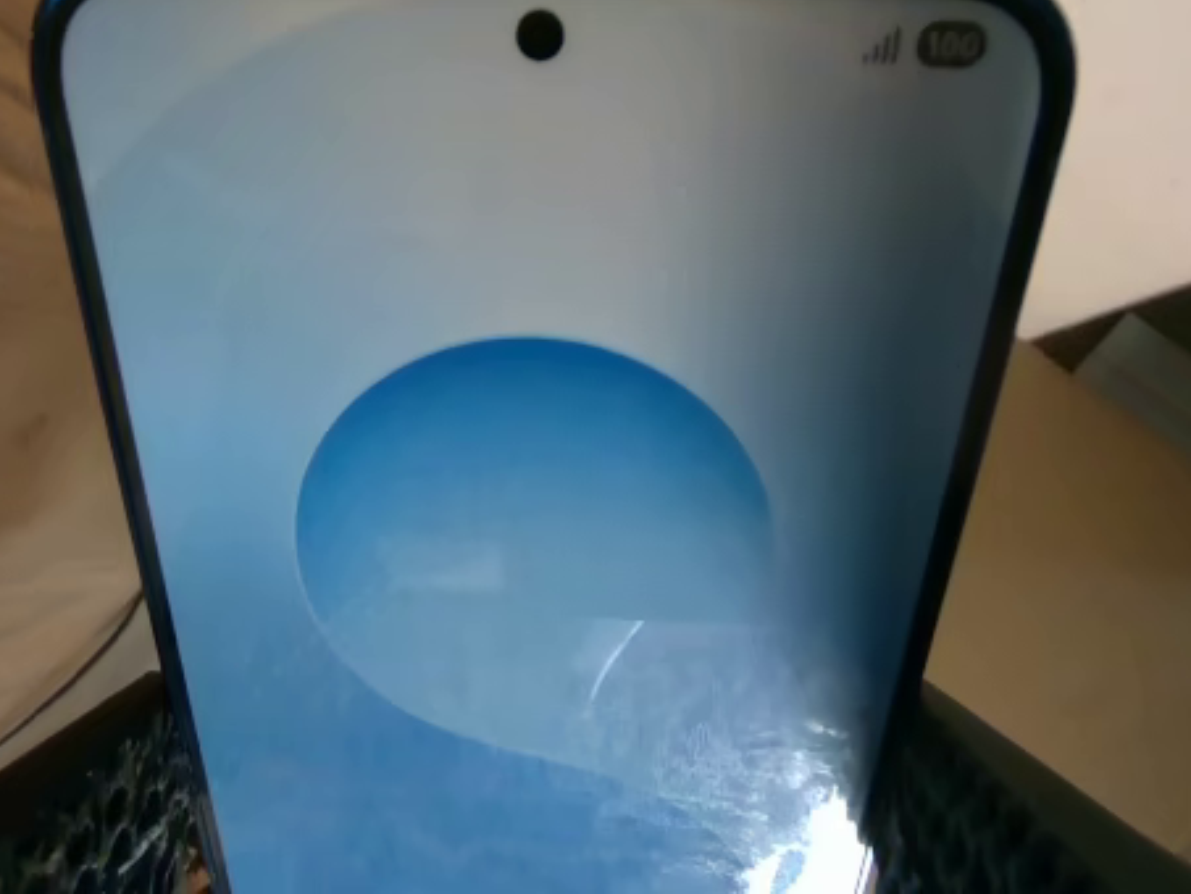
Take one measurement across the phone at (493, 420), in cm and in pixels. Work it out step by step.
Actual size ≈ 7.6 cm
Edge pixels: (109, 420), (987, 420)
Size in the image = 987 − 109 = 878 px
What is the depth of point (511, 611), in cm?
8.2
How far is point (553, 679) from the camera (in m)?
0.085
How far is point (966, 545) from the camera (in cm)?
86.6
